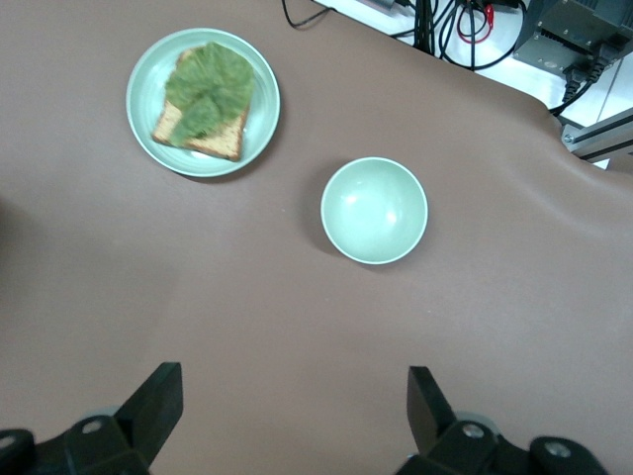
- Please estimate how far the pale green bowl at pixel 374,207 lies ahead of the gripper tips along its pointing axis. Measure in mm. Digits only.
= 369
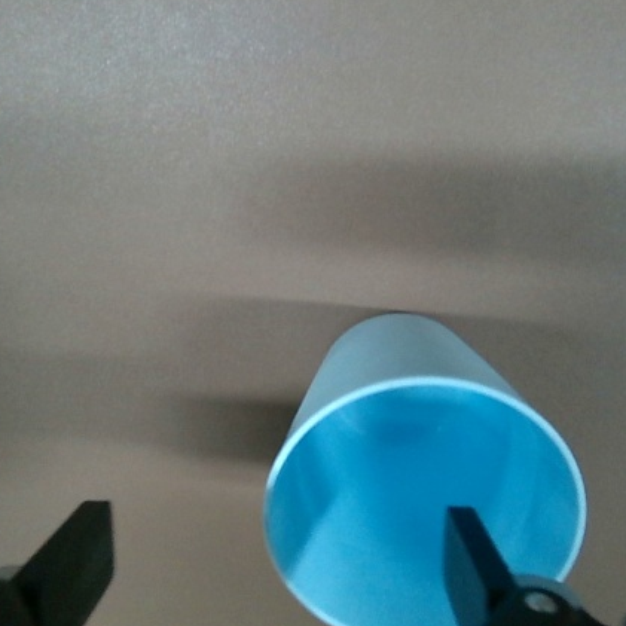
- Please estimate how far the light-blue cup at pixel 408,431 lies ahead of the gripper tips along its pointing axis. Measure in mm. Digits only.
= 60
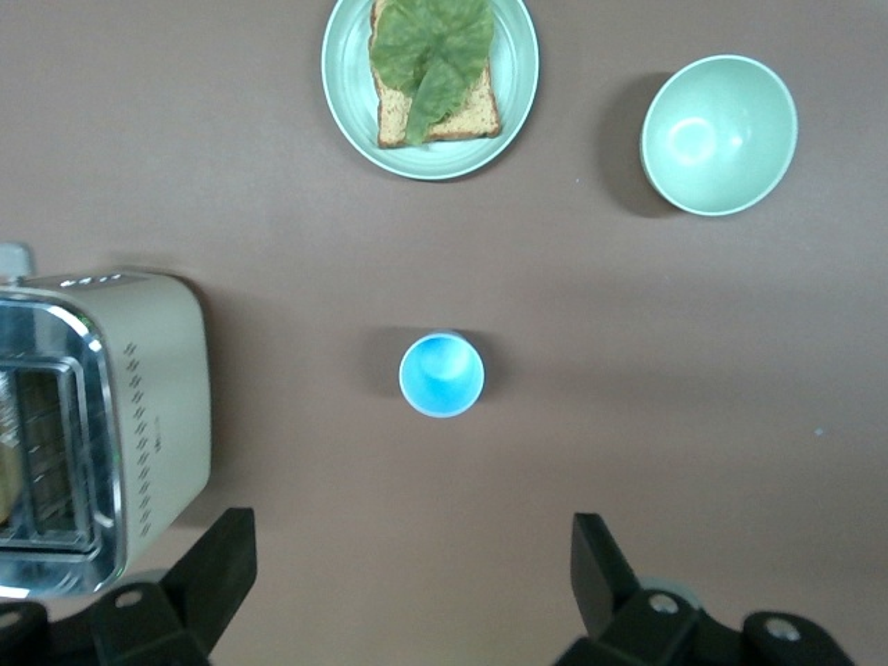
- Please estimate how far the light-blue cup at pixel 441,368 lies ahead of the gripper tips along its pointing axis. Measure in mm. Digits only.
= 407
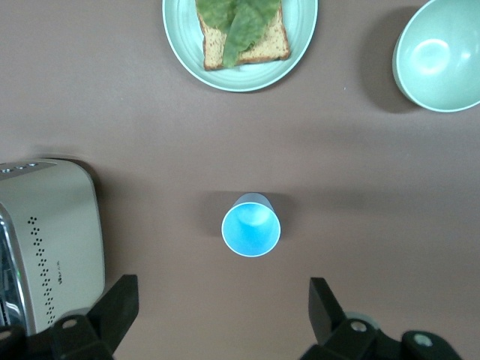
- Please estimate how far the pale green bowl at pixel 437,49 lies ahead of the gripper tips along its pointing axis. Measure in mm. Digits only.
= 233
